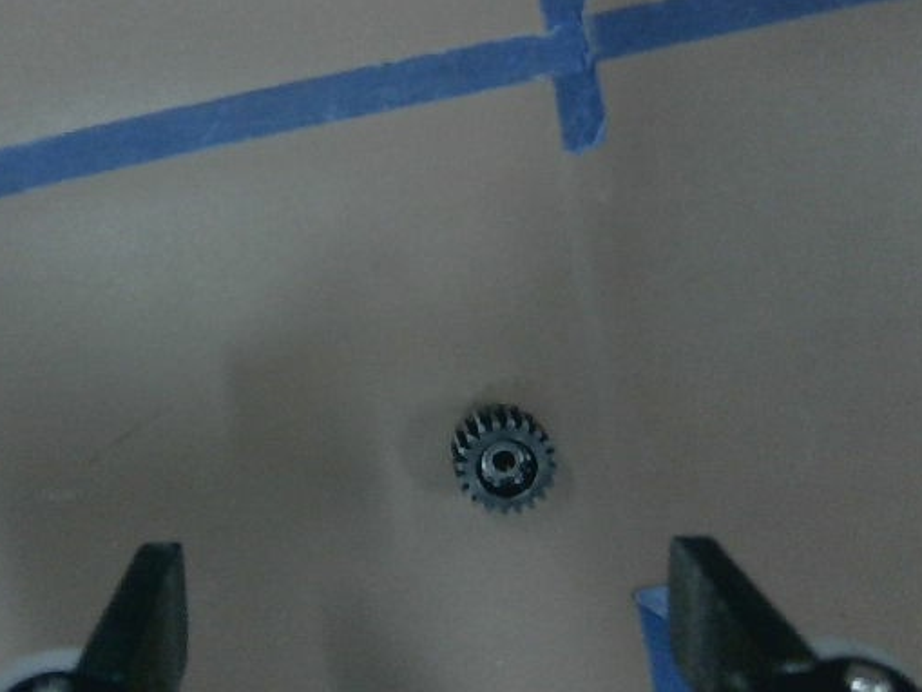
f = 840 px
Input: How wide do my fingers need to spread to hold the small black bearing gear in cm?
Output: Around 2.3 centimetres
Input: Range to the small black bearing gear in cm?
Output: Around 18.7 centimetres
